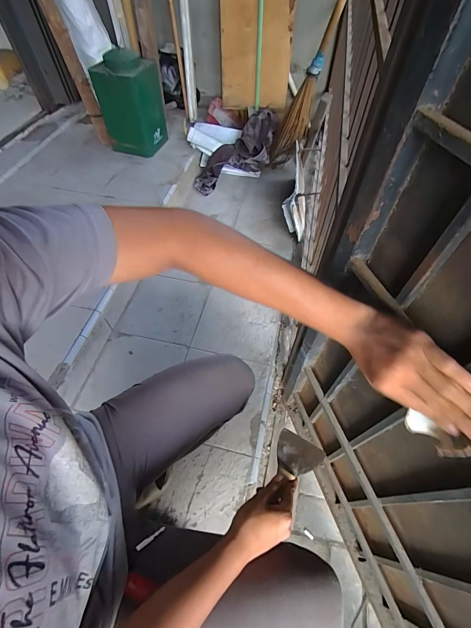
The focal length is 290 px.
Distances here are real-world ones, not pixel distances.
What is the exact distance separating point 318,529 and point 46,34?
2222mm

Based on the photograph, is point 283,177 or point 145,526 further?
point 283,177

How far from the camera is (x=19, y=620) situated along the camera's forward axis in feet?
0.691

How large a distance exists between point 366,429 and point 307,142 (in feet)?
4.681

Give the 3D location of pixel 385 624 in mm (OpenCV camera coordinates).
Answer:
(365, 755, 711)

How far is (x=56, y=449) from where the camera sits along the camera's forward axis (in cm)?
29.4

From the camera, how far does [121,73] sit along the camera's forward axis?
1157 mm

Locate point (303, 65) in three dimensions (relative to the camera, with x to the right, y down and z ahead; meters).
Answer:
(0.370, -1.361, 1.597)

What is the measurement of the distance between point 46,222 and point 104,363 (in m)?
0.824

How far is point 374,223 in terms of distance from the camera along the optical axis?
39.4cm

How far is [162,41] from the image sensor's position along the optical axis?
1.463m

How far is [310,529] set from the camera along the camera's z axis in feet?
2.955

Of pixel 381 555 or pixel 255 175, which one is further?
pixel 255 175

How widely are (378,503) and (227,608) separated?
35.6 centimetres

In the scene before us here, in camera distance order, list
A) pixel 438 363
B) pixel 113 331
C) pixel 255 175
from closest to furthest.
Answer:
pixel 438 363
pixel 113 331
pixel 255 175

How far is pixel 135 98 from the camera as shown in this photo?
4.002 ft

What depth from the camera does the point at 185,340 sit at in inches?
41.44

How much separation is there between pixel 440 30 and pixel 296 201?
979 mm

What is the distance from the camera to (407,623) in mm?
622

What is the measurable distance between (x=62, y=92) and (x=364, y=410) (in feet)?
6.599

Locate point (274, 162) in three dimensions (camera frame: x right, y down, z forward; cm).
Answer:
(21.9, -85.0, 163.5)

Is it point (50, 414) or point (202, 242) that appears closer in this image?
point (50, 414)

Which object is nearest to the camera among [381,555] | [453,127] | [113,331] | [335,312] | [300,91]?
[453,127]
